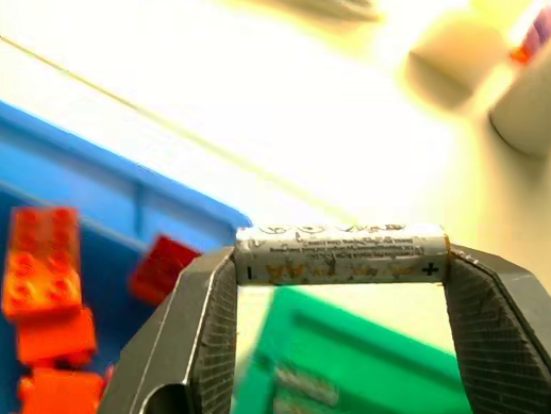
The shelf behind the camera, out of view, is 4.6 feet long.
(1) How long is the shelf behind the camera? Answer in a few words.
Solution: 4.6 feet
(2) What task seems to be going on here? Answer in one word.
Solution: Sorting
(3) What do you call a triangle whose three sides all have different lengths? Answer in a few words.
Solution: A scalene triangle
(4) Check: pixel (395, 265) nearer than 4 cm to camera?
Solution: no
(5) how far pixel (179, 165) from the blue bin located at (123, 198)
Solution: 6.2 cm
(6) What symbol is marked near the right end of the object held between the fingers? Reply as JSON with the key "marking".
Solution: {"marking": "plus sign"}
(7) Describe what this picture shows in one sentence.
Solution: A gripper holds a battery between its two dark fingers above a pale table, with a blue bin of red and orange toy bricks on the left and a green bin below.
